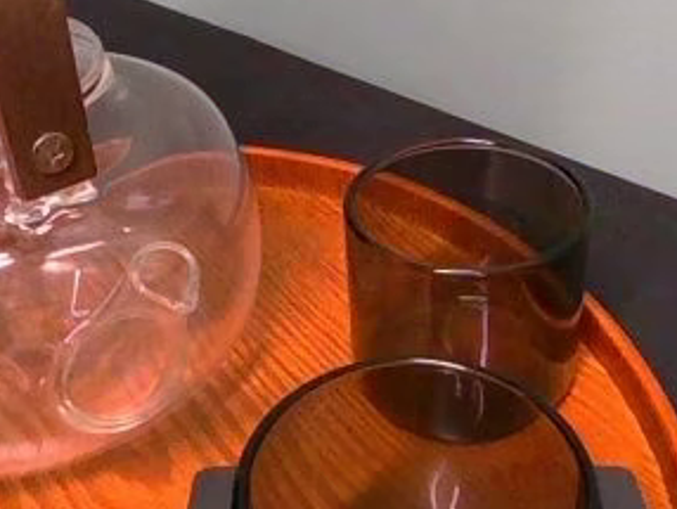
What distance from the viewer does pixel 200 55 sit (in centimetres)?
51.9

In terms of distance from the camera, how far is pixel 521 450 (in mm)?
187

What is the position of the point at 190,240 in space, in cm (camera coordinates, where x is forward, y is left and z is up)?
(24.7, 3.9, 0.4)

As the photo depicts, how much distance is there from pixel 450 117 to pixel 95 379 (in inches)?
10.11

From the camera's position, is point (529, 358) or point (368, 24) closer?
point (529, 358)

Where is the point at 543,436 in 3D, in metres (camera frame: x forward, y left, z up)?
(0.183, -0.040, -0.036)

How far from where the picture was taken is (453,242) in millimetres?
284

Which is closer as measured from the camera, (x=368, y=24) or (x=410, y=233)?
(x=410, y=233)

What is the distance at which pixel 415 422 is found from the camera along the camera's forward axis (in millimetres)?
197

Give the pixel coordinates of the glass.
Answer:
[417,465]

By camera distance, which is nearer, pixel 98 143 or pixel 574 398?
pixel 98 143

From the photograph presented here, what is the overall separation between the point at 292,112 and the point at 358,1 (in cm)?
6.9

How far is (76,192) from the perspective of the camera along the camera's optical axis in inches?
8.88

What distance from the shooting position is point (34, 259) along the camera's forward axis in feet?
0.734

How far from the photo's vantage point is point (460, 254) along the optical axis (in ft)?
0.936

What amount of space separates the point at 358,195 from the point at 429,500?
0.092 metres

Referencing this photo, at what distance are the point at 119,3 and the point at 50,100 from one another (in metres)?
0.421

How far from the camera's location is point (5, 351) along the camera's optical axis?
0.226 m
